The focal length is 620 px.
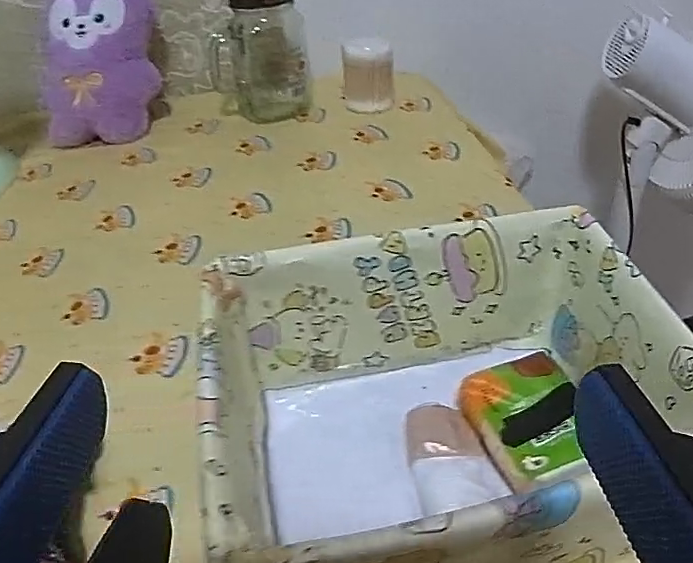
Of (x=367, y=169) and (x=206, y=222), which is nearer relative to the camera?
(x=206, y=222)

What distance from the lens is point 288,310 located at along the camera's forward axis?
30.2 cm

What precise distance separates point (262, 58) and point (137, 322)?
33.7 centimetres

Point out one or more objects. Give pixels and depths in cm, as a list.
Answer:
- small cup (369,75): 63.5 cm
- green-orange tissue pack (529,418): 28.8 cm
- yellow cartoon-print fabric box (394,303): 31.1 cm
- beige roll (444,458): 28.9 cm
- yellow tablecloth (144,213): 51.5 cm
- purple plush (94,58): 58.0 cm

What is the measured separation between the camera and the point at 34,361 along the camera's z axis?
1.227 ft

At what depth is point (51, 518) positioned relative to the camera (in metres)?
0.089

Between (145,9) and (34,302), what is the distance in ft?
1.170

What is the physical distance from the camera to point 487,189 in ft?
1.694

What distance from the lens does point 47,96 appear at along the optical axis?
605 millimetres

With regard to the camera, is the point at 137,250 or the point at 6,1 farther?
the point at 6,1

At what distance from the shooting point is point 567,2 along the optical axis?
2.444 ft

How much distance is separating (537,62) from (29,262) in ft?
2.264

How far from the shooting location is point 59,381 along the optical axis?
104 mm

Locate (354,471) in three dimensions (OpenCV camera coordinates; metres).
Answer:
(0.004, 0.095, 0.298)

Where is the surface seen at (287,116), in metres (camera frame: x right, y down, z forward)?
(-0.065, -0.179, 0.655)

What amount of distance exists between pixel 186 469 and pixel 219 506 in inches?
5.38

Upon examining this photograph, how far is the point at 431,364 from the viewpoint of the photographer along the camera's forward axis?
33.8 centimetres

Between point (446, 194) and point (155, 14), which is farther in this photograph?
point (155, 14)
